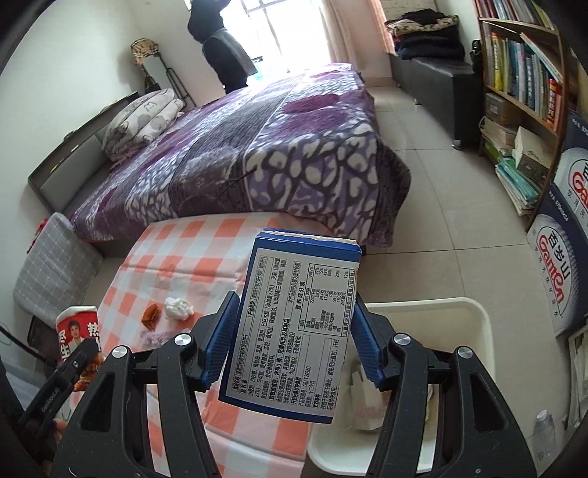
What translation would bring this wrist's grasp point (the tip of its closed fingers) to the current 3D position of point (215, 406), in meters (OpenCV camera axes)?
(-0.108, 0.190, 0.105)

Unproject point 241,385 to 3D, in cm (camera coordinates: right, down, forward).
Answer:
(-2.5, 6.8, 8.9)

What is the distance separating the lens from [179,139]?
0.931 metres

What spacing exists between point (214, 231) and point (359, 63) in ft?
7.214

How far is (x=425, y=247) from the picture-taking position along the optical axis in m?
0.587

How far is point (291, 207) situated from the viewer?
474mm

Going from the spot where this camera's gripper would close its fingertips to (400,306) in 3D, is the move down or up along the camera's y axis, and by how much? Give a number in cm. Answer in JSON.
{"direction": "down", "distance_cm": 4.8}

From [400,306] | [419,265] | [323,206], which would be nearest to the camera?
[400,306]

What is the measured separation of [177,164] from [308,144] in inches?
16.84

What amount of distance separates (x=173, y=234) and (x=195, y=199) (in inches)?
4.15

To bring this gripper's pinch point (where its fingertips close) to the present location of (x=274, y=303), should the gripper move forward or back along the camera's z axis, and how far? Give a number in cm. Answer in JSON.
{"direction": "back", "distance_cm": 2.6}

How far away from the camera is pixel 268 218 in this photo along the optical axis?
463 mm

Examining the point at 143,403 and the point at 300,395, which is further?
the point at 300,395

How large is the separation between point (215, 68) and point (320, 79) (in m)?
1.528

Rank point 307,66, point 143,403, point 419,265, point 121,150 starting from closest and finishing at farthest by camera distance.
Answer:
point 143,403 < point 419,265 < point 121,150 < point 307,66

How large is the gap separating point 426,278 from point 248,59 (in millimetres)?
2261

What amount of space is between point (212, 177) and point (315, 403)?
20.33 inches

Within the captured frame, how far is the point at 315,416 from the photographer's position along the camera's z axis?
81 mm

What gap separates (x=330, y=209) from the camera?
0.431 meters

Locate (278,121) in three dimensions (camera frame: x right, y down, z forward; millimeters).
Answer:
(-42, -325, 564)

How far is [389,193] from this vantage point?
44.6cm

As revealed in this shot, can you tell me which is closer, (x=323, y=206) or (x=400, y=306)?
(x=400, y=306)

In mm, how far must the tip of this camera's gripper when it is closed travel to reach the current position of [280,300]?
28

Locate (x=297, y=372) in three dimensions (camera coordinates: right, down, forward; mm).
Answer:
(2, 60, 91)

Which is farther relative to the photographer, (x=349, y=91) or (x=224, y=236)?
(x=349, y=91)

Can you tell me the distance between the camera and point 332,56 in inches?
62.09

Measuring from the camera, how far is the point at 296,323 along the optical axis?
9.9cm
